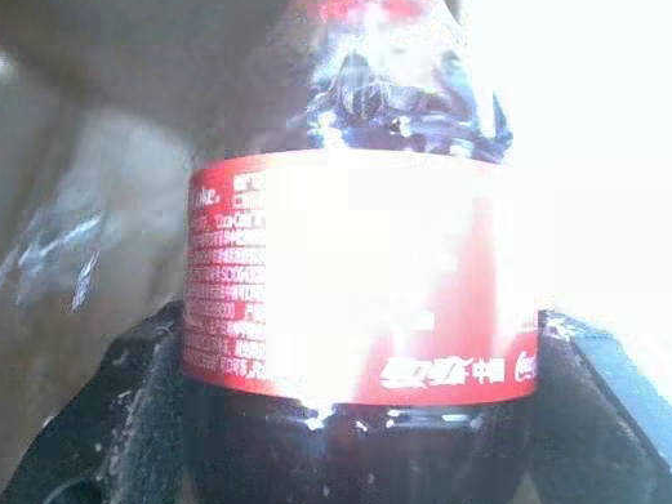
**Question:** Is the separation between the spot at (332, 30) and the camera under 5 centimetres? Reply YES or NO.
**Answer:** NO

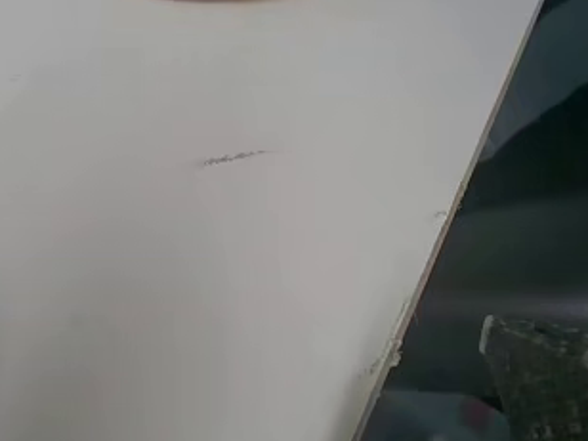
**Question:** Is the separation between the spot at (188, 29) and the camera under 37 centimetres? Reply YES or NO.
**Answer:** YES

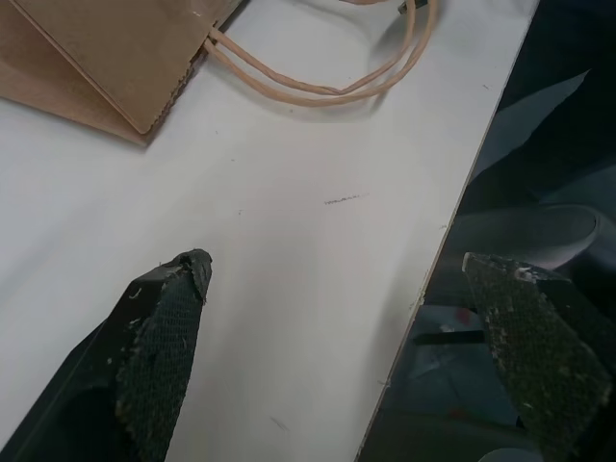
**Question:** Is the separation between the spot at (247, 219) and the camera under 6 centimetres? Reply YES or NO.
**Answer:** NO

